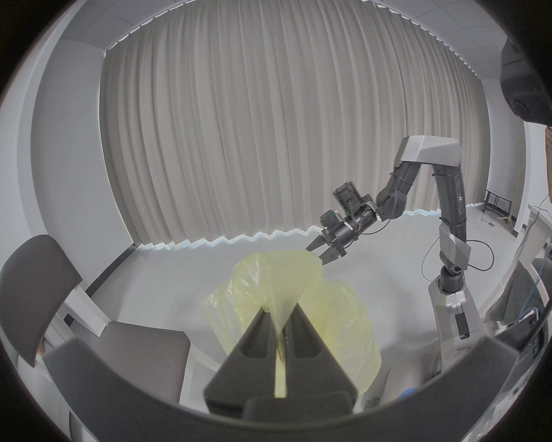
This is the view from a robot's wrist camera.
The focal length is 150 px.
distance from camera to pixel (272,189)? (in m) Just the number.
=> 1.36
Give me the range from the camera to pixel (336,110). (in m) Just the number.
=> 1.07
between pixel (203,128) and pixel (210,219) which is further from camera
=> pixel (210,219)
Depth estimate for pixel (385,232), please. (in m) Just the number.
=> 1.34
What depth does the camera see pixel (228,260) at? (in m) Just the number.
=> 1.26
